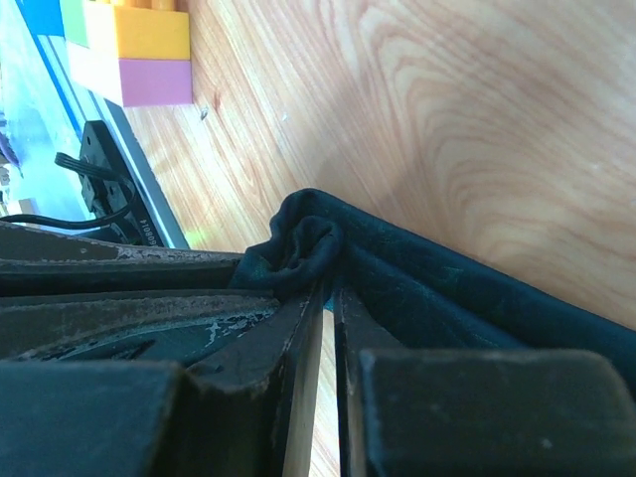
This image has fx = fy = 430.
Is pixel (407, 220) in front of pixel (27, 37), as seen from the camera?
yes
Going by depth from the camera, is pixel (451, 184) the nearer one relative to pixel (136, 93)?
yes
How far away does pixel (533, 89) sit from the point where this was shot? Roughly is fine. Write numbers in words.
nine centimetres
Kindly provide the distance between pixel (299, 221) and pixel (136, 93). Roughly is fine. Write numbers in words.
ten centimetres
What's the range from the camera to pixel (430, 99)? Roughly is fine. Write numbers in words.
eleven centimetres
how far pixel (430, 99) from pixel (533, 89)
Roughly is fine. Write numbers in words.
three centimetres
